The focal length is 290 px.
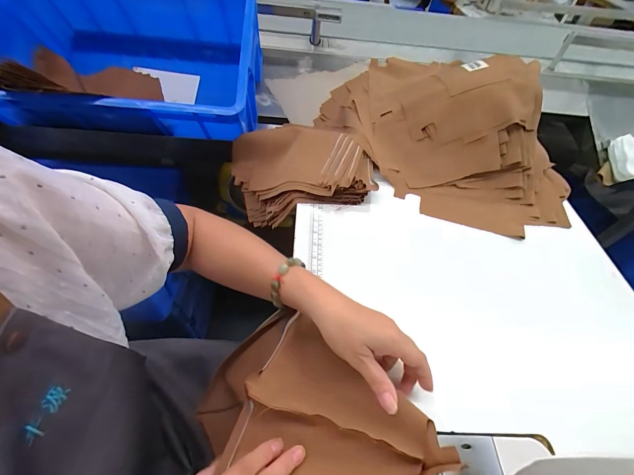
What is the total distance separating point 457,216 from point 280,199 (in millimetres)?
325

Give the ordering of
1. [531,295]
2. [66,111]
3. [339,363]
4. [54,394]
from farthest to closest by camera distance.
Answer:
[66,111]
[531,295]
[339,363]
[54,394]

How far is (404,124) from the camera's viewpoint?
62.7 centimetres

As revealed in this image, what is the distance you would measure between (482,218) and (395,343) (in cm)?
34.2

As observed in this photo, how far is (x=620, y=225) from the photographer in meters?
0.964

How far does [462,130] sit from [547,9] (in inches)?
50.17

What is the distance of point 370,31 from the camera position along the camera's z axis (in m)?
0.825

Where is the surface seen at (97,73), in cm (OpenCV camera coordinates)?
(-53.7, -40.2, 71.5)

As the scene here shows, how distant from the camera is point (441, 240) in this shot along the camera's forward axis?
51.9 centimetres

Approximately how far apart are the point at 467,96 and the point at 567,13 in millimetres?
1298

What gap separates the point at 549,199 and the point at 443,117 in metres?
0.251

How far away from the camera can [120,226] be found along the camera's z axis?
0.274m

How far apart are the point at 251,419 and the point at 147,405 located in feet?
0.634

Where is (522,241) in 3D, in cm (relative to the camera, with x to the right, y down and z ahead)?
(35.0, 0.7, 49.6)

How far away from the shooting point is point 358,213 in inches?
20.60

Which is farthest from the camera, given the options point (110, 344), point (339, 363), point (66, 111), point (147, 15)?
point (147, 15)

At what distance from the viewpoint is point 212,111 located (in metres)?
0.548

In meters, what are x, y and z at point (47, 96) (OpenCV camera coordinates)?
(-0.459, -0.241, 0.498)

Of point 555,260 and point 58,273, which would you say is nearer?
point 58,273

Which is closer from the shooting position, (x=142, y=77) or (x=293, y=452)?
(x=293, y=452)

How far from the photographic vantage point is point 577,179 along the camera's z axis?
3.737ft

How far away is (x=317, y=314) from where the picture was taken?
0.305m

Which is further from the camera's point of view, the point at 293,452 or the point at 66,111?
the point at 66,111
